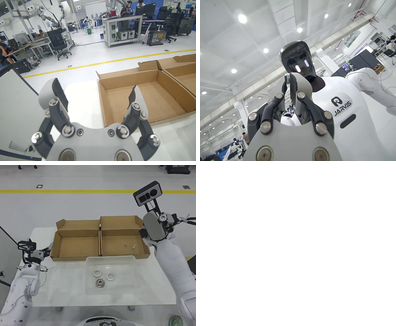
| the spot at (237, 102) camera range | 15.1 feet |
| the spot at (240, 9) depth from viewpoint | 6.5 feet |
| how much farther the spot at (249, 87) is than the spot at (238, 70) | 3.6 feet |
